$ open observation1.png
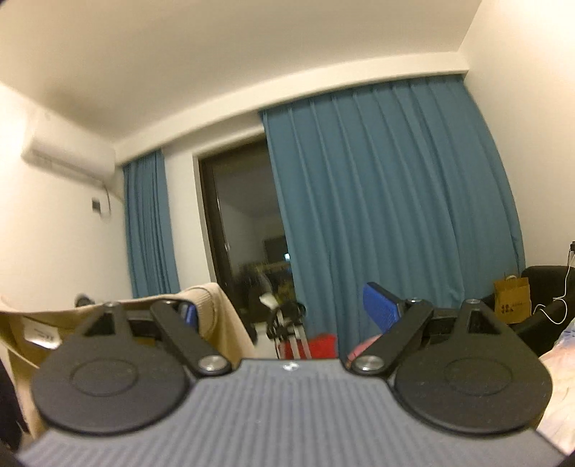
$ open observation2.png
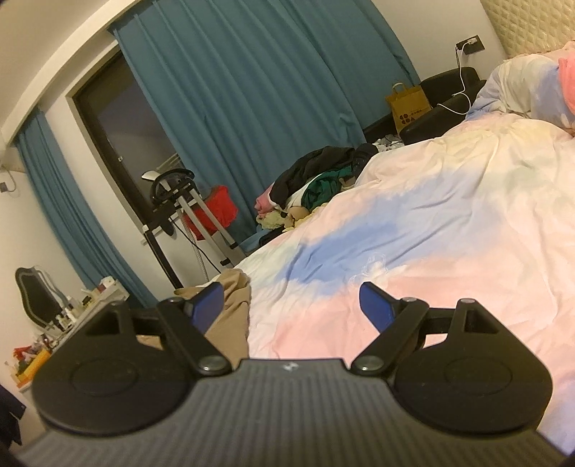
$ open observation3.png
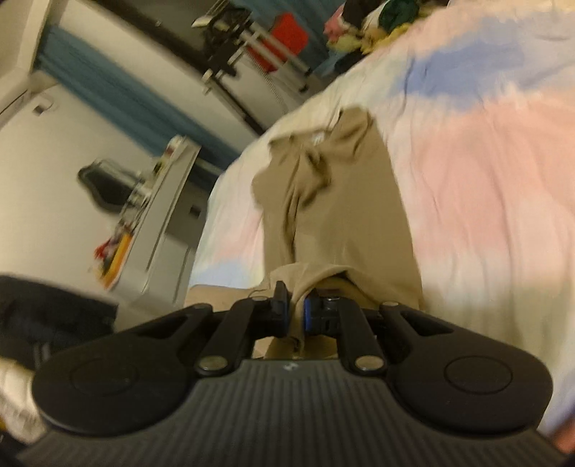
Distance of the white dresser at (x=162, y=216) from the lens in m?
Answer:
1.47 metres
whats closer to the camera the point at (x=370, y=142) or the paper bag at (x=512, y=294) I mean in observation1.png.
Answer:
the paper bag at (x=512, y=294)
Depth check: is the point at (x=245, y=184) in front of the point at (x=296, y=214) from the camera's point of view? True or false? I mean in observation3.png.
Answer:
false
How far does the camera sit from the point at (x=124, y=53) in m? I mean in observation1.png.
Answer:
1.24 metres
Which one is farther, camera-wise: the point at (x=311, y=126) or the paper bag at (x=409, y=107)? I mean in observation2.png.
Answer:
the point at (x=311, y=126)
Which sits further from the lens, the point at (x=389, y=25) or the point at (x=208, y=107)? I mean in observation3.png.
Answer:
the point at (x=208, y=107)
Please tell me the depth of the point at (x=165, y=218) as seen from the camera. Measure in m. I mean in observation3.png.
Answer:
1.49 metres
